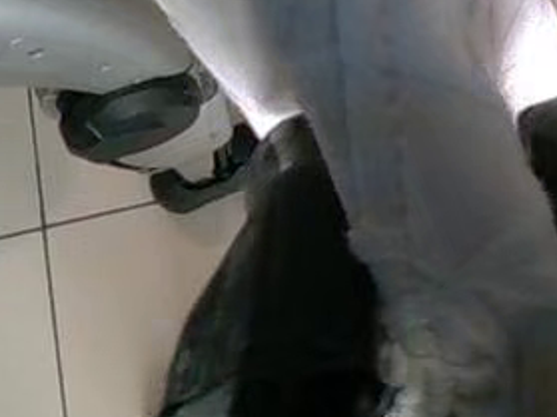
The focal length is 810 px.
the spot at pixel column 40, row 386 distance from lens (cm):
82
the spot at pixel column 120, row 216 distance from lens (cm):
82
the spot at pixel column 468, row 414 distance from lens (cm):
7
